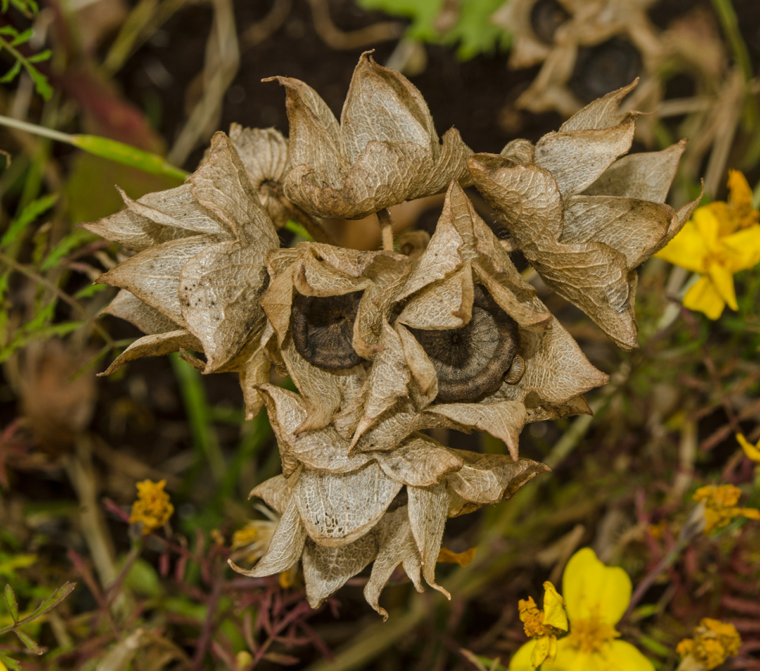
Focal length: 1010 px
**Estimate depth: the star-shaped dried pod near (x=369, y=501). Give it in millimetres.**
120

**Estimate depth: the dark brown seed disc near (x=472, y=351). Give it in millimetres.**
121

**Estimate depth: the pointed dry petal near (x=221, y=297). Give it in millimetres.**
118

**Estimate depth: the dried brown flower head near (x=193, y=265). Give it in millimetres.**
117

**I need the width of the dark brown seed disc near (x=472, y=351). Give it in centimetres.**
1.3

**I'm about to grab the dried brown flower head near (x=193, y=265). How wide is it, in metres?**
0.026

